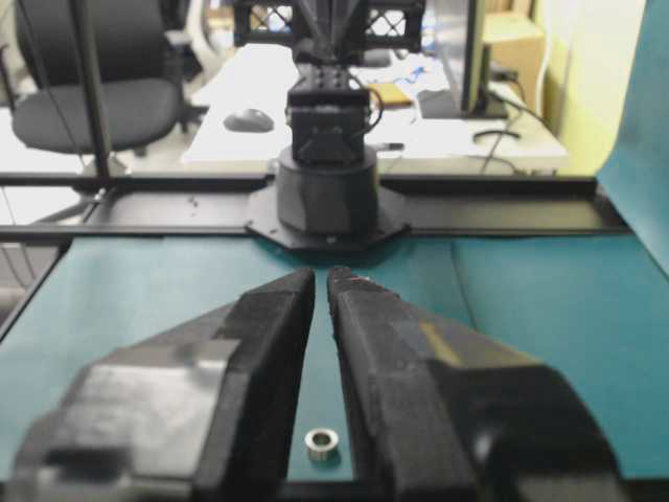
Point column 507, row 331 is how far from the camera? A rough figure will do.
26 inches
distance from camera to point column 369, row 180? A rough figure will do.
30 inches
Find the depth of point column 523, row 190. A rough figure will do.
38 inches
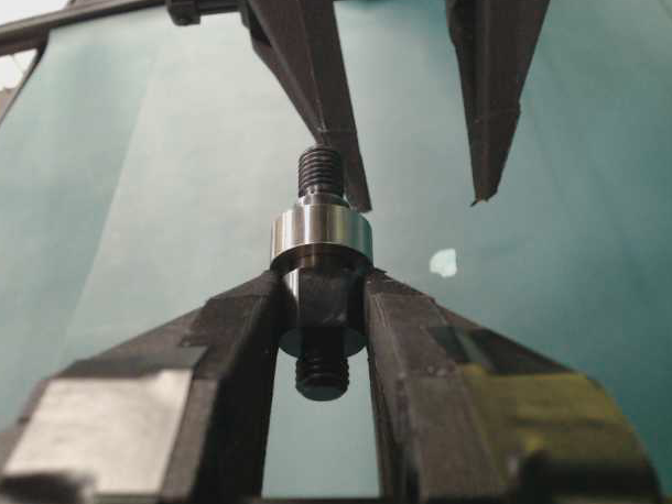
Point column 156, row 28 is how far from the camera? A rough figure will do.
23 inches
distance from camera to point column 207, row 65? A rough figure will do.
20 inches
Find the depth of point column 196, row 298. A rough figure will do.
14 inches
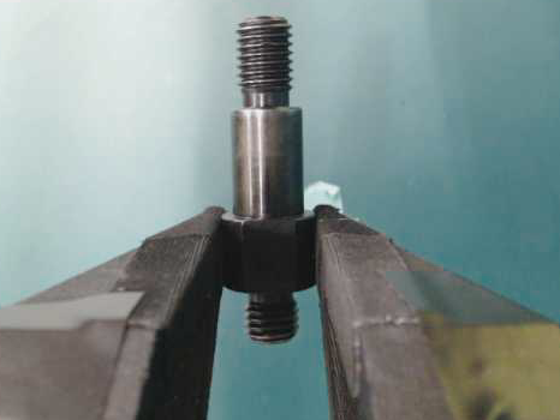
Point column 83, row 5 is how far from the camera? A rough figure will do.
10 inches
distance from camera to point column 439, row 204? A rough figure will do.
9 inches
Find the depth of point column 310, row 22. A rough figure will do.
10 inches
